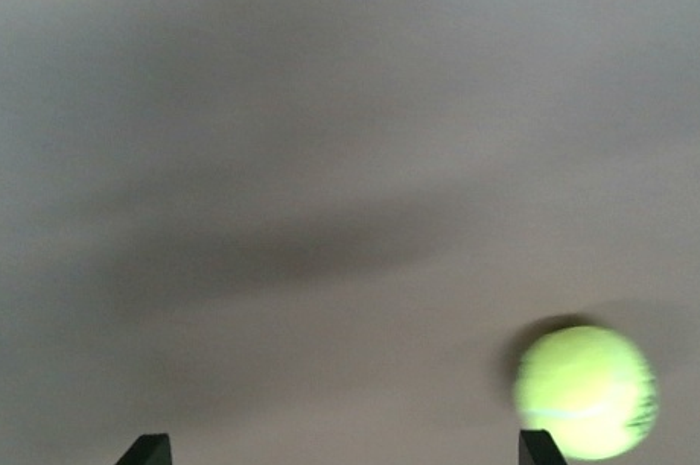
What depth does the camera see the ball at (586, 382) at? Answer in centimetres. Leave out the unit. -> 29
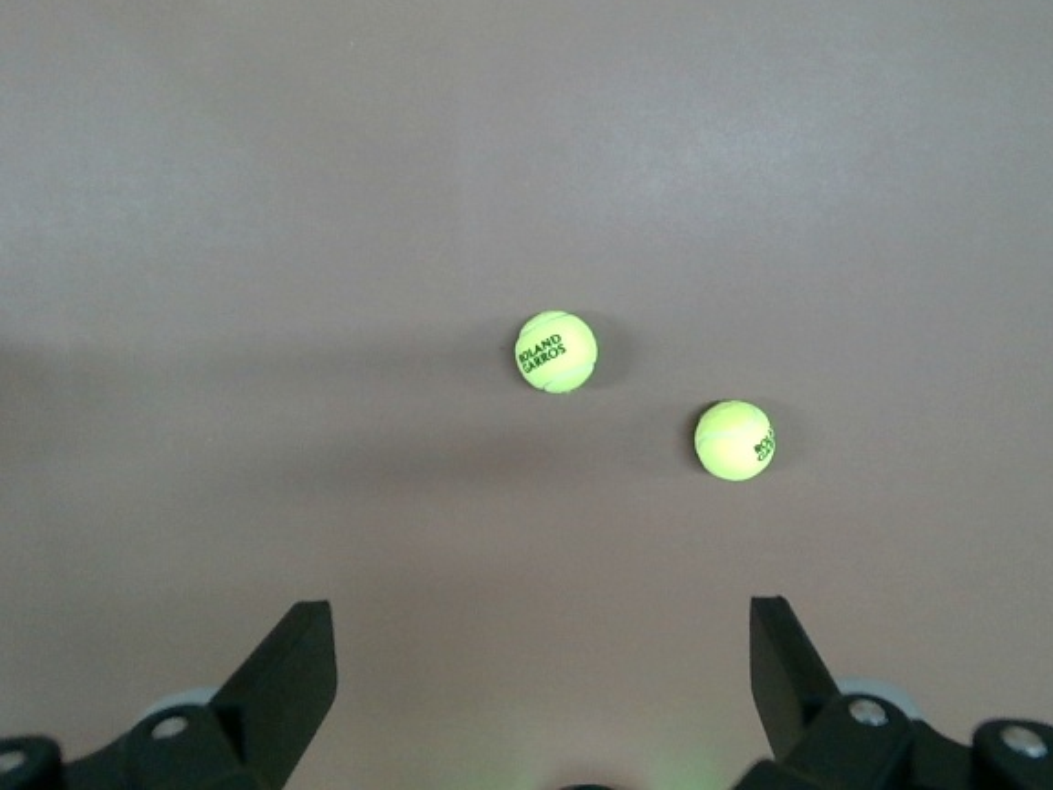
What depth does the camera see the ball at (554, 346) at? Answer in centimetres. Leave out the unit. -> 59
